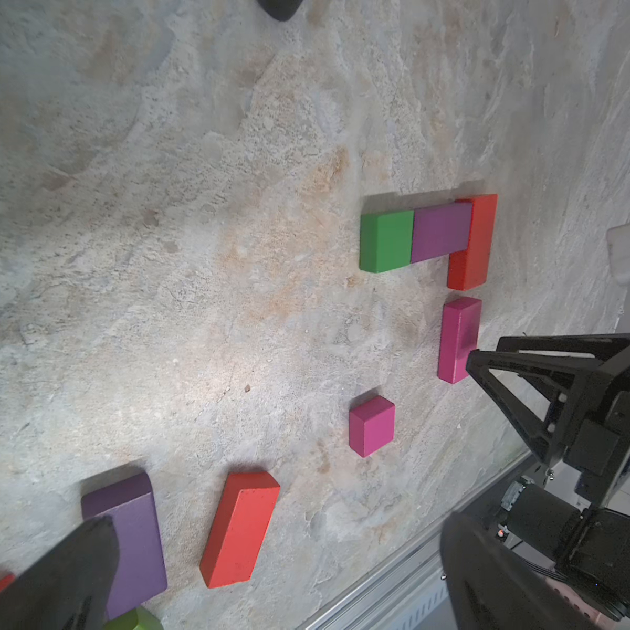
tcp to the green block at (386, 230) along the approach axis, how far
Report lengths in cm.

13.6

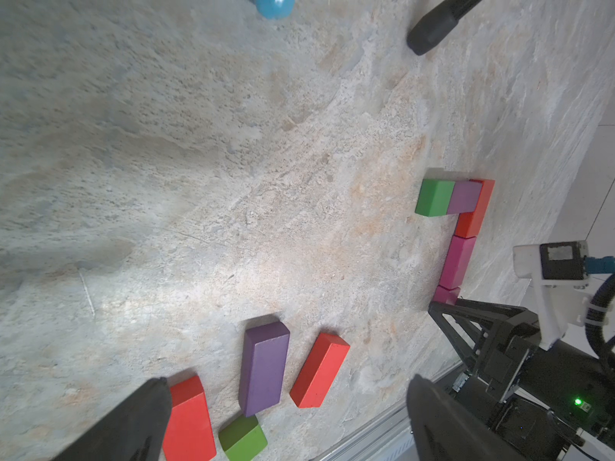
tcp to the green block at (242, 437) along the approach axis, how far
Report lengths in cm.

4.4

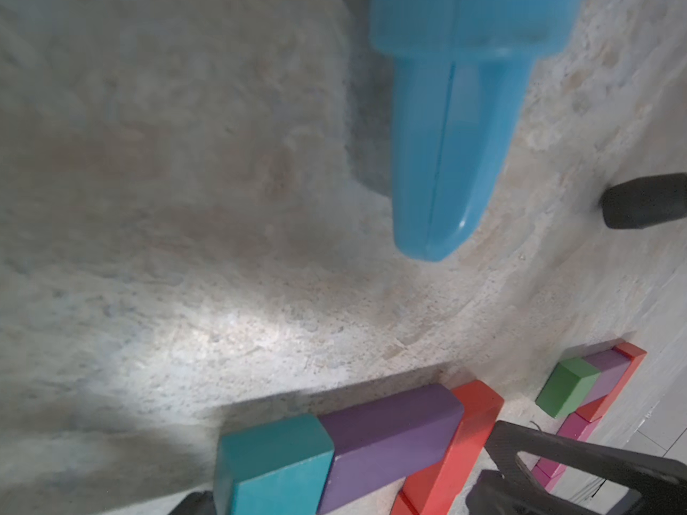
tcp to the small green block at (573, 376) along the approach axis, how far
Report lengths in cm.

10.3

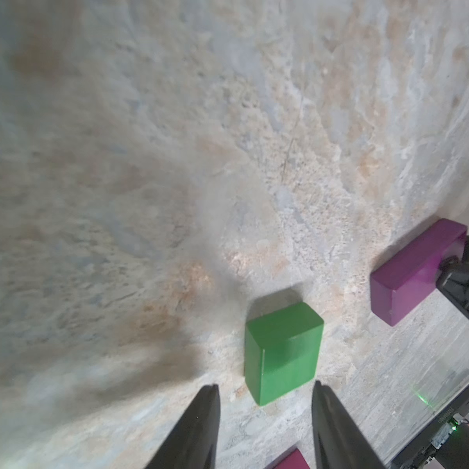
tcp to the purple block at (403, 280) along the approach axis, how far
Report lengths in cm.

4.3

